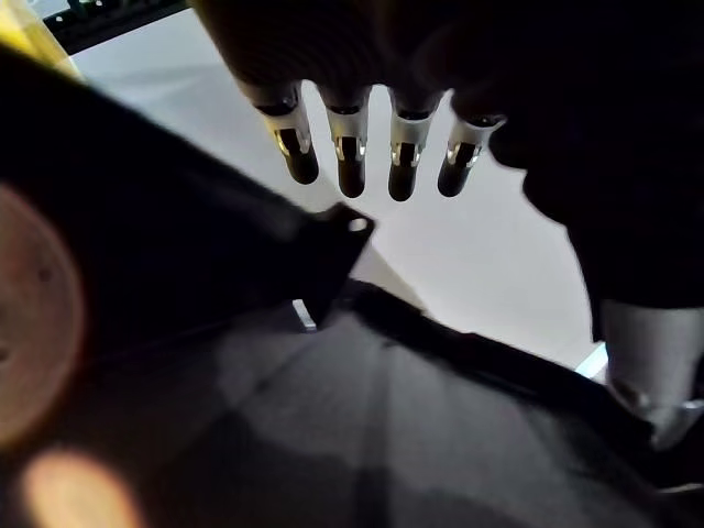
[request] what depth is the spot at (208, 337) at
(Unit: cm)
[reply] roughly 8.2 cm
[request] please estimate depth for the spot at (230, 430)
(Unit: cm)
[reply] roughly 6.6 cm
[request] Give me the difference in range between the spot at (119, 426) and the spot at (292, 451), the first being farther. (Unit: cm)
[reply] roughly 6.0 cm
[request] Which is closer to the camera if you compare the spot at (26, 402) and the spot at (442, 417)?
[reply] the spot at (442, 417)
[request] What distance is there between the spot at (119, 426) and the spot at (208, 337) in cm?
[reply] roughly 7.6 cm
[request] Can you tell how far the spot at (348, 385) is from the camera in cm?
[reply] roughly 15.3 cm
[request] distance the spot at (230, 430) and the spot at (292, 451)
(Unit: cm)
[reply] roughly 1.3 cm
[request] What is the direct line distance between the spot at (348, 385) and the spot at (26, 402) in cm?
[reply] roughly 11.4 cm
